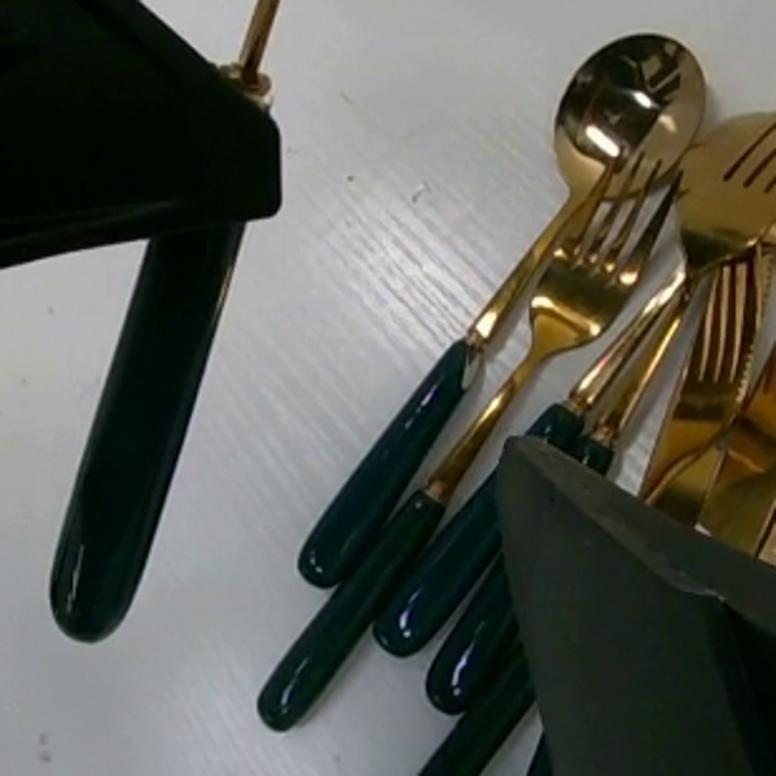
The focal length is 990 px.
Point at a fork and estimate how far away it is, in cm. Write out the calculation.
Position in the image: (598, 260)
Edge pixels: (290, 727), (658, 173)
Span in pixels = sqrt((658 - 290)**2 + (727 - 173)**2) = 665 px
Real span ~ 18.5 cm
Depth = focal length * real span / span in pixels = 990 * 18.5 / 665 = 27.5 cm
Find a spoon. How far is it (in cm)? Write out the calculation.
Position in the image: (636, 99)
Edge pixels: (317, 583), (677, 42)
Span in pixels = sqrt((677 - 317)**2 + (583 - 42)**2) = 650 px
Real span ~ 18.0 cm
Depth = focal length * real span / span in pixels = 990 * 18.0 / 650 = 27.4 cm
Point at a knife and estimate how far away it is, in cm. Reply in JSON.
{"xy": [772, 427], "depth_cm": 24.8}
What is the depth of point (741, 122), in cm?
26.9
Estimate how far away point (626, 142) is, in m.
0.269
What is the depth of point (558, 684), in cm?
11.8
